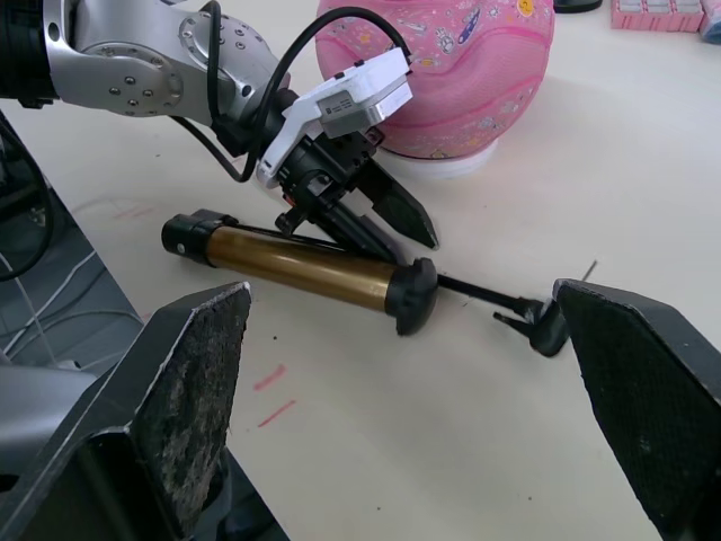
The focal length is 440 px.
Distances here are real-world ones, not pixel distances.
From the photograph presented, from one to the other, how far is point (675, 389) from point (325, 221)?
22.4 cm

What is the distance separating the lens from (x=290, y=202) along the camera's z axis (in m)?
0.279

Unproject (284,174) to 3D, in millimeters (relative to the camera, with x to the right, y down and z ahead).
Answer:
(-46, -56, 264)

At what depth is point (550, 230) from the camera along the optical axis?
29.8 cm

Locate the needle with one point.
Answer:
(588, 267)

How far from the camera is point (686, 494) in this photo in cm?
6.4

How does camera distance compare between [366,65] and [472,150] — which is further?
[472,150]

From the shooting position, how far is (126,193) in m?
0.373

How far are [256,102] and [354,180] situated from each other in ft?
0.244

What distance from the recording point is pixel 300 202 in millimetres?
265

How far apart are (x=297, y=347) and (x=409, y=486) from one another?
0.096 meters

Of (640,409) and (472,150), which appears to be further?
(472,150)

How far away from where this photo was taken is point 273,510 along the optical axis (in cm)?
19.6

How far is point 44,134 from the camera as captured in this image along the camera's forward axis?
0.462 meters

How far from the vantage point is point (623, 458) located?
0.078 meters

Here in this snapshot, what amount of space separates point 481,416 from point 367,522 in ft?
0.237

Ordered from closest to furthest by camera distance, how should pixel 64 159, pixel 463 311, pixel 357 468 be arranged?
pixel 357 468, pixel 463 311, pixel 64 159

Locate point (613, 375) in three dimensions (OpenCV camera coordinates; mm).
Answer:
(46, 20, 81)
